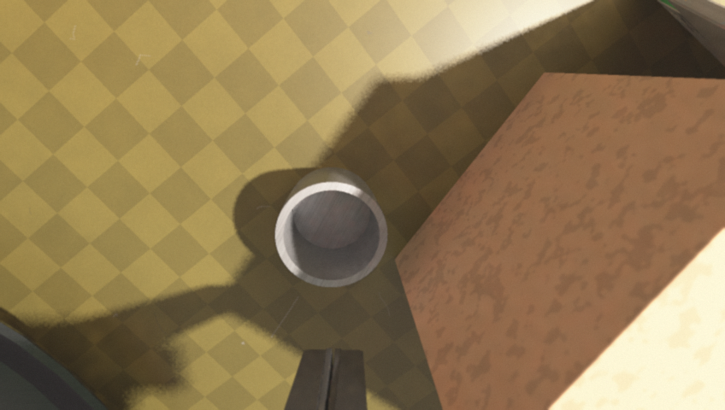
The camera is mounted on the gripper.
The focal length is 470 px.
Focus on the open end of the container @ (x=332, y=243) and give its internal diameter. 0.03m
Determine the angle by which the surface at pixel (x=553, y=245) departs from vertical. 0°
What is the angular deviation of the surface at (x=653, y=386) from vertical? 90°
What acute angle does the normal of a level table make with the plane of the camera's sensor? 73°
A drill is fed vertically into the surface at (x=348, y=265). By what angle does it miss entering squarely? 88°
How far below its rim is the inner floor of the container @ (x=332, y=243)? 0.02m
